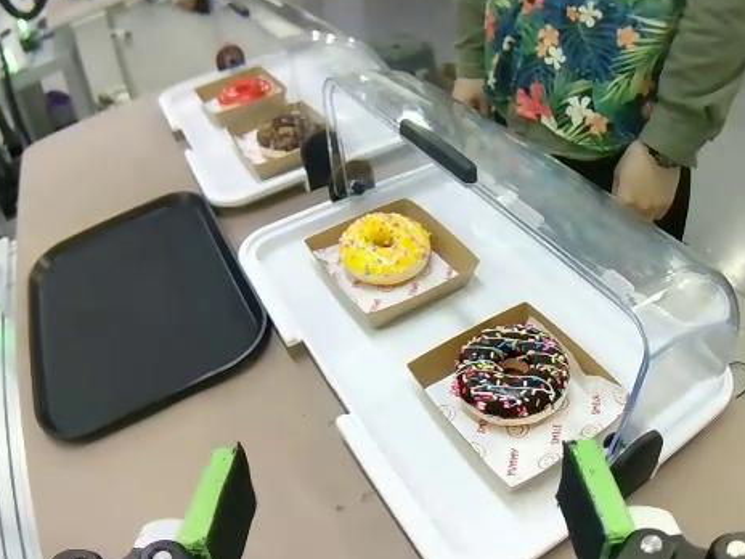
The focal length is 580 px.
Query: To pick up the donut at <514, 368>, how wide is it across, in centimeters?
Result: ~9.1 centimeters.
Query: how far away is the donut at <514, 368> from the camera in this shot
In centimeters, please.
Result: ~45.9 centimeters.
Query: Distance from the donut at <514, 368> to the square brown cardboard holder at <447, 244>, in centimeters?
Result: ~19.0 centimeters.
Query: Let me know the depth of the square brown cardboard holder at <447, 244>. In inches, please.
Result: ~23.9 inches.
